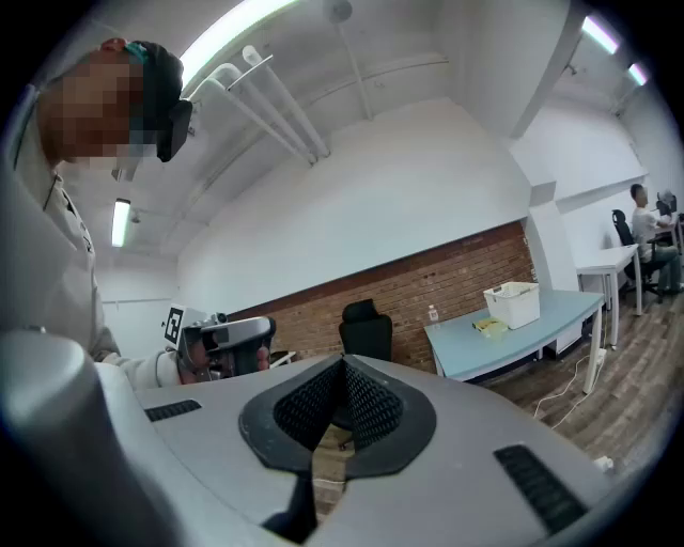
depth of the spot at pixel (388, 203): 53.5 in
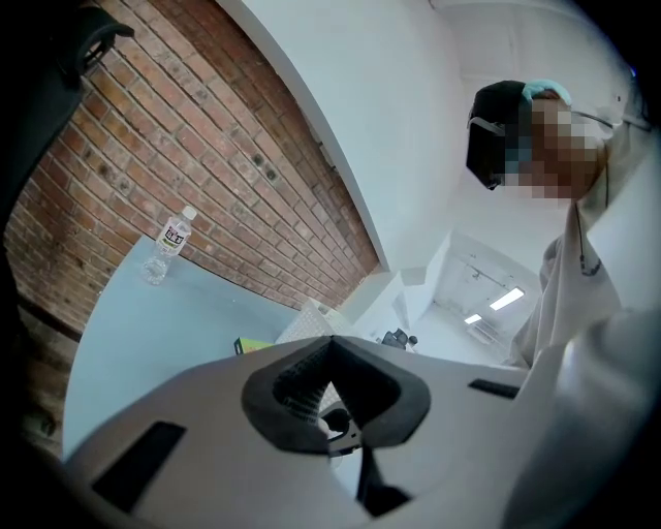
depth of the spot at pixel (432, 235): 47.9 in
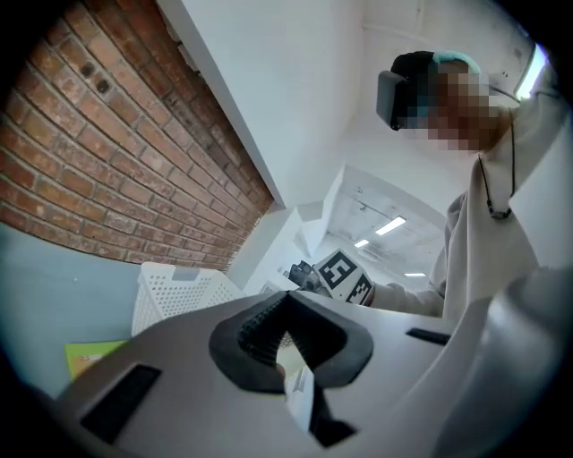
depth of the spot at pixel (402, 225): 112.2 in
